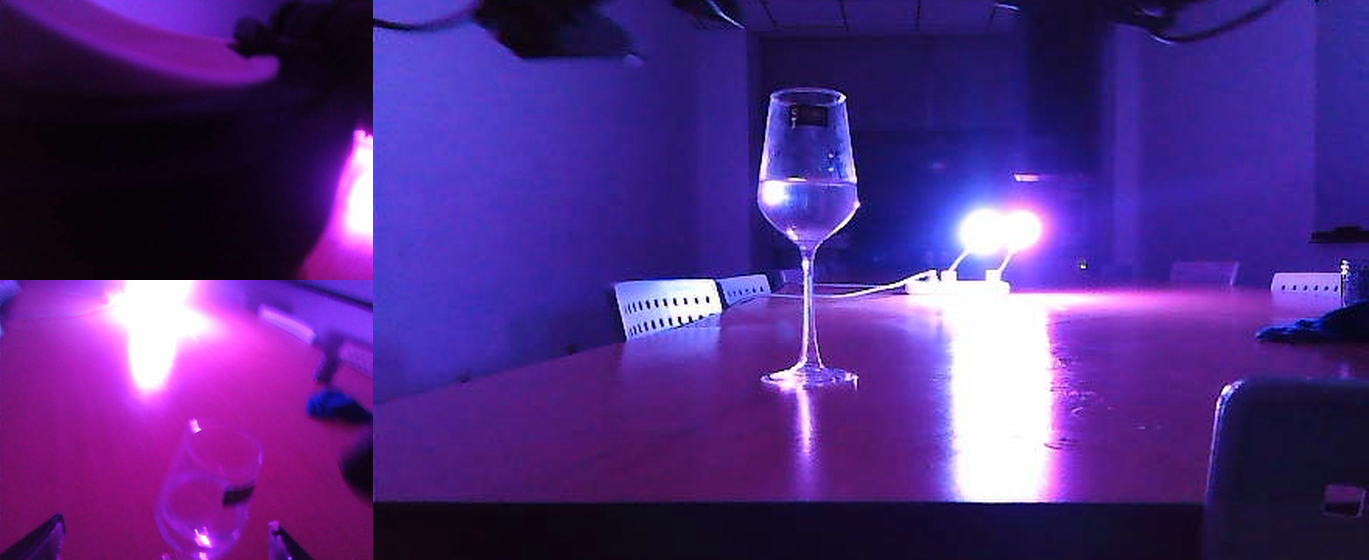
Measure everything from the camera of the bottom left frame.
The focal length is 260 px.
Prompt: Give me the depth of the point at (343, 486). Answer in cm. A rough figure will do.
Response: About 50 cm from the camera.

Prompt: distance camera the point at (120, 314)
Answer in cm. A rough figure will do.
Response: It's 120 cm away.

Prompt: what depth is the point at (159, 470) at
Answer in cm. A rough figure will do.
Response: Approximately 46 cm.

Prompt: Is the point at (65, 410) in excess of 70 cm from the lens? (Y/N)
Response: N.

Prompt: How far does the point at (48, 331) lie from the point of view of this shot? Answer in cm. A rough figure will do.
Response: 90 cm, roughly.

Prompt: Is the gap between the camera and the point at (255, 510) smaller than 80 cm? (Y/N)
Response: Y.

